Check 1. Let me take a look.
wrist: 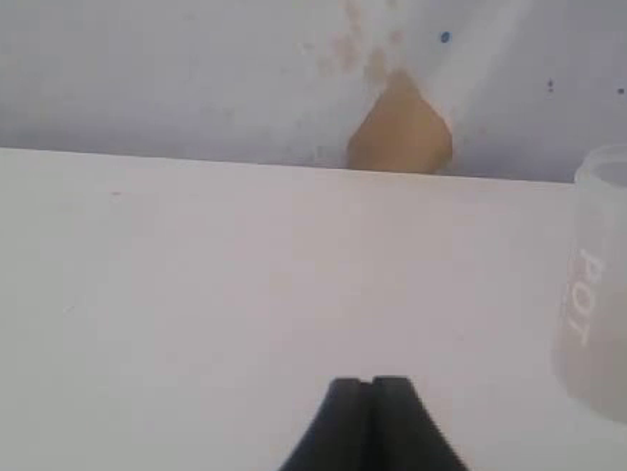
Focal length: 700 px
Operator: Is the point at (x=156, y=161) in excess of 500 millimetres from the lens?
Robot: yes
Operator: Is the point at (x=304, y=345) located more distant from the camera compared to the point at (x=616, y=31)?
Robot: no
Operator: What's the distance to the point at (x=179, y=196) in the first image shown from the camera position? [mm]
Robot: 659 millimetres
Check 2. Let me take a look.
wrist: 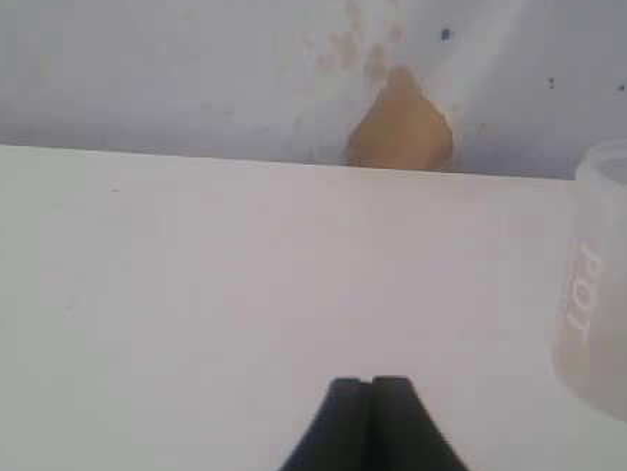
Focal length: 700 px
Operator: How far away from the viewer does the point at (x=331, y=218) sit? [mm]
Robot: 621 millimetres
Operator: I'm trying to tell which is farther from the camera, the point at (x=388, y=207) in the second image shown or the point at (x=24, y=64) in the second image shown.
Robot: the point at (x=24, y=64) in the second image shown
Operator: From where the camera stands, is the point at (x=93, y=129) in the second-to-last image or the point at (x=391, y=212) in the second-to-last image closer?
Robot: the point at (x=391, y=212) in the second-to-last image
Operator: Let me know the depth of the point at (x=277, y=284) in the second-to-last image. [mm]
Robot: 526 millimetres
